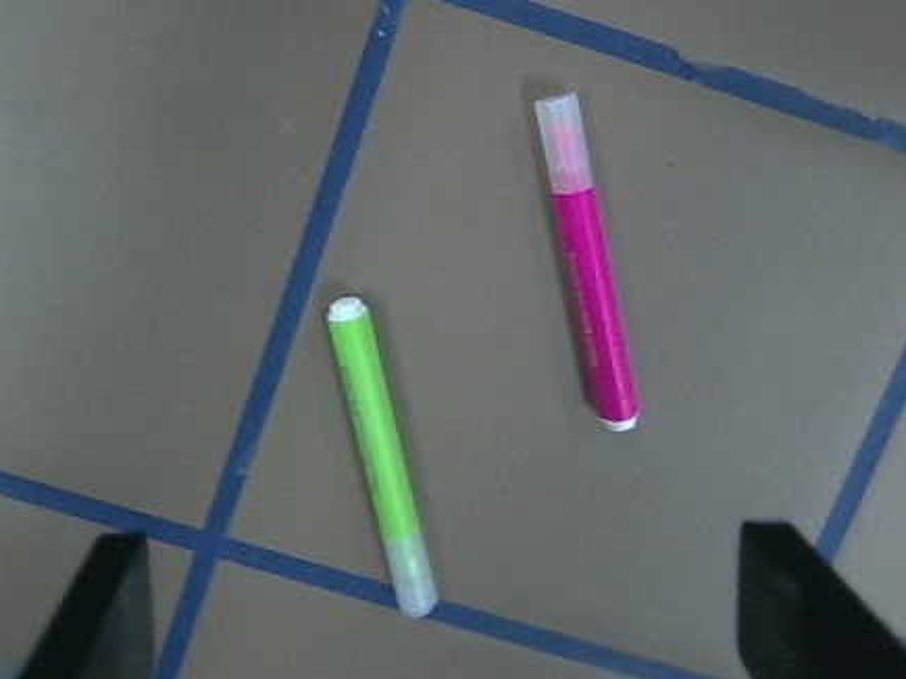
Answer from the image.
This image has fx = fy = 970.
The green marker pen located at column 350, row 319 moves left: farther from gripper? Yes or no?
=> yes
To end up at the green marker pen located at column 350, row 319, should the magenta-pink marker pen located at column 605, row 357 be nudged left or right?
=> left
